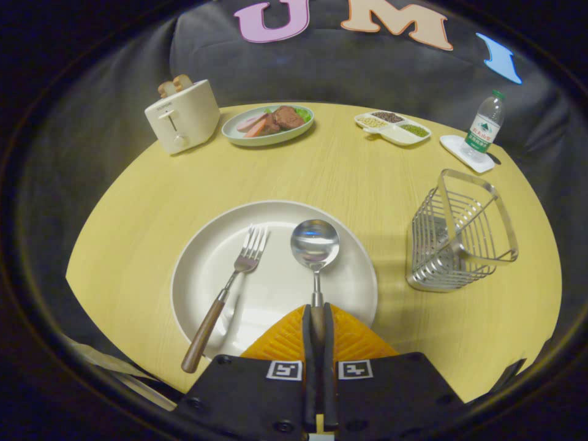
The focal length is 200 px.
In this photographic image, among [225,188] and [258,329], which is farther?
[225,188]

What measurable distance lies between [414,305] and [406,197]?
17.4cm

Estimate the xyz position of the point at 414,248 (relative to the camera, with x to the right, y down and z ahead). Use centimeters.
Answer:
(12.4, 3.3, 17.9)

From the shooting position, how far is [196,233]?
0.712 ft

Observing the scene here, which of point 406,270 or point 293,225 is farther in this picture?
point 293,225

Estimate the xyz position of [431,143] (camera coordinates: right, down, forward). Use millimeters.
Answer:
(306, -212, 349)

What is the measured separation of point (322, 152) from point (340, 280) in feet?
0.859

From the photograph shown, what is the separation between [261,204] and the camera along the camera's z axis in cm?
23.7

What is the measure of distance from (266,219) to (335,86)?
1.996ft

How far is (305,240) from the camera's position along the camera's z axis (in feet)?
0.581

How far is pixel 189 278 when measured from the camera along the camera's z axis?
199 millimetres

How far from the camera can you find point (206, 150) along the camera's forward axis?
1.346 ft

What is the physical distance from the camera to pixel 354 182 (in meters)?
0.286

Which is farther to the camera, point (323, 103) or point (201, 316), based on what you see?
point (323, 103)

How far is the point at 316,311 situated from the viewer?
12.5cm

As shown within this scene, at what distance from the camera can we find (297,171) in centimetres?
31.6

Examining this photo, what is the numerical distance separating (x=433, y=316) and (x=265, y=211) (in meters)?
0.238

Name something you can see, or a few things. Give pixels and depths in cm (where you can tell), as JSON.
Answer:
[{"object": "clear water bottle", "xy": [484, 125]}, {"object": "fork", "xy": [247, 264], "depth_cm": 21.3}, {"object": "bench", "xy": [126, 245]}, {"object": "spoon", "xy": [314, 245], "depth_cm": 17.3}, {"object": "pale green dish", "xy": [266, 125], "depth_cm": 37.6}, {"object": "cream toaster", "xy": [181, 116], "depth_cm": 32.8}]
